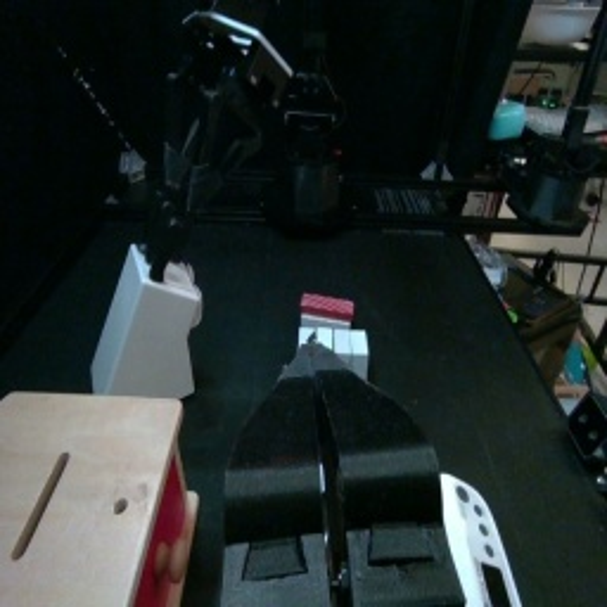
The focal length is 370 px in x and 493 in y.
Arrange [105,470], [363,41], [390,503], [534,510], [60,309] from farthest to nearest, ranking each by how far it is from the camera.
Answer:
[363,41], [60,309], [534,510], [105,470], [390,503]

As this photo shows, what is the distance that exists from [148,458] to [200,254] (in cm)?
43.7

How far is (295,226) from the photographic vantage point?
0.723 metres

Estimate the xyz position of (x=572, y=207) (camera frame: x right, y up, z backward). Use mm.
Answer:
(512, 142, -703)

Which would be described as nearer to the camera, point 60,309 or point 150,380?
point 150,380

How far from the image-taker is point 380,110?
2.941ft

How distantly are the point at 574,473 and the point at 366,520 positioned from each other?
0.439 m

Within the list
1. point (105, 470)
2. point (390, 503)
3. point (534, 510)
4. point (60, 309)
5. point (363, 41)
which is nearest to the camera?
point (390, 503)

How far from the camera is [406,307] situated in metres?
0.582

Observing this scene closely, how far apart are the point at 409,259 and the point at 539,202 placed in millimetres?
288

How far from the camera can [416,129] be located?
917 millimetres

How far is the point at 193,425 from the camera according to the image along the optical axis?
0.422 m

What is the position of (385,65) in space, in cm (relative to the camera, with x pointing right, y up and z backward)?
(18.6, 41.9, -85.6)

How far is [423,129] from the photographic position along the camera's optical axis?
0.918 meters

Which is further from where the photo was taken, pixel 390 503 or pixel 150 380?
pixel 150 380

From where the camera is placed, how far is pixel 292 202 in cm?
74.4

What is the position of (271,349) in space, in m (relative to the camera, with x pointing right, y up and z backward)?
(-0.045, -0.045, -0.509)

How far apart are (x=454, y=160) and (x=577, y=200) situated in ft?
0.964

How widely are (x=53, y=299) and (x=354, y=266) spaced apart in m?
0.492

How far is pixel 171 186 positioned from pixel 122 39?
0.655 metres

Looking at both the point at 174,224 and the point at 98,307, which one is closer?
the point at 174,224

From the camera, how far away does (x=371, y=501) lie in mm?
66

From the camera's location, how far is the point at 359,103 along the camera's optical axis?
2.915 ft
